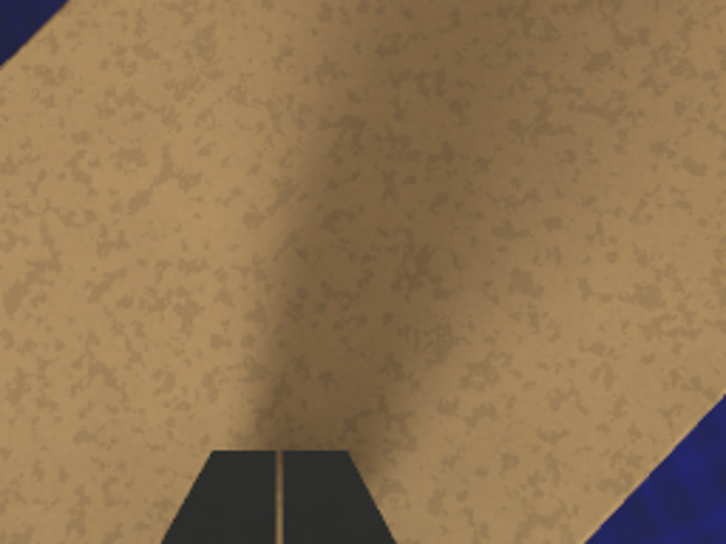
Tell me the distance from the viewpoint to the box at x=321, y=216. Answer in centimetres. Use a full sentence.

In this image, the depth of the box at x=321, y=216 is roughly 11.0 cm.

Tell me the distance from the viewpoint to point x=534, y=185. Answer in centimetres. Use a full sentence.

In this image, the depth of point x=534, y=185 is roughly 11.0 cm.

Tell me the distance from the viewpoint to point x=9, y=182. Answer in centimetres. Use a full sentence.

In this image, the depth of point x=9, y=182 is roughly 11.2 cm.

